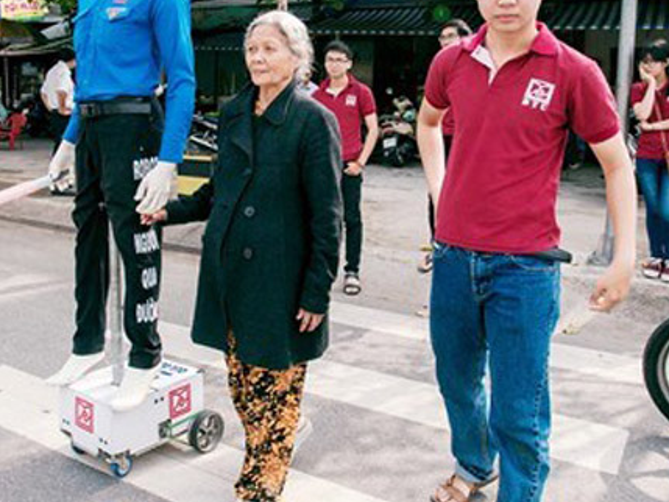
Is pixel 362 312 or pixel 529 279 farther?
pixel 362 312

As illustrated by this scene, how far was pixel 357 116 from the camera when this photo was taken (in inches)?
232

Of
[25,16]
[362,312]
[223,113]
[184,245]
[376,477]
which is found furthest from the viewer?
[25,16]

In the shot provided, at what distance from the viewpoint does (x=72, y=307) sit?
5547 mm

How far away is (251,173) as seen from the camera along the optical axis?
2.72 m

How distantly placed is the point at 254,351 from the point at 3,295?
3749 mm

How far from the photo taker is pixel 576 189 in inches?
453

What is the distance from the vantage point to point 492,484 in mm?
3241

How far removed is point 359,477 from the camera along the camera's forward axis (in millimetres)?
3341

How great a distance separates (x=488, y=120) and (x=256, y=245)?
34.4 inches

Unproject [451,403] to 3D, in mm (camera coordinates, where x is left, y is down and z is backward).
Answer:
(-407, 526, -2910)

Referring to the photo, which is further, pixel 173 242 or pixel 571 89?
pixel 173 242

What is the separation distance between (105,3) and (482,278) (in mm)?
1819

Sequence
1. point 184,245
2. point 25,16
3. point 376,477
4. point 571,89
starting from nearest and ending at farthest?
1. point 571,89
2. point 376,477
3. point 184,245
4. point 25,16

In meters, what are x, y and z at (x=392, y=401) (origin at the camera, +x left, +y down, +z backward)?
(-0.28, 0.74, -4.12)

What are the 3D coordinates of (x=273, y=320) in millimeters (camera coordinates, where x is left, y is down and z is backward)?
(207, 231, -2763)

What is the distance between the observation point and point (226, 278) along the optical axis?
2.81 m

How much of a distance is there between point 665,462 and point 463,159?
183 centimetres

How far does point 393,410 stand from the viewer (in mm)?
4008

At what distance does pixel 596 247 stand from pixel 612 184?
549 centimetres

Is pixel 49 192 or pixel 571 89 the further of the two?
pixel 49 192

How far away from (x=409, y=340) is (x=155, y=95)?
2.51 metres

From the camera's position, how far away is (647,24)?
469 inches
